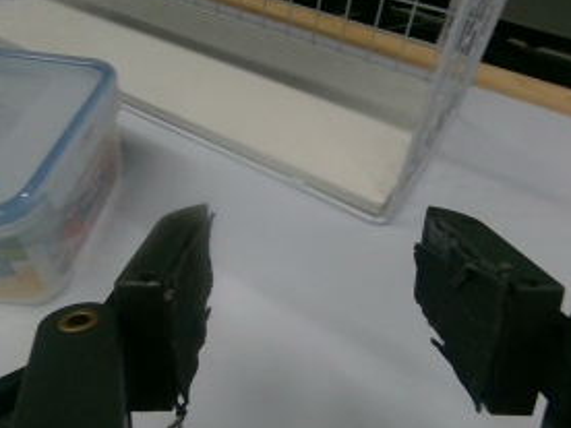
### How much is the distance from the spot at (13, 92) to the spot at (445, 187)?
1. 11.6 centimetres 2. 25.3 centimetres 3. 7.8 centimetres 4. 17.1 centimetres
2.

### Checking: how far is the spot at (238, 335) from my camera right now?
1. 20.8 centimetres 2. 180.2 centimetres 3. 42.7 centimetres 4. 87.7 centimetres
1.

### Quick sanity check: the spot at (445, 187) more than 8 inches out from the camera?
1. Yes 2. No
1.

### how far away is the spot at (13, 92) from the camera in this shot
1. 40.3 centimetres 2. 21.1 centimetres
2.

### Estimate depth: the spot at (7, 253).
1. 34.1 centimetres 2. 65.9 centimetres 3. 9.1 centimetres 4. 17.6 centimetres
4.

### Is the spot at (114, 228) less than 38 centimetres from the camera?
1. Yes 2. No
1.

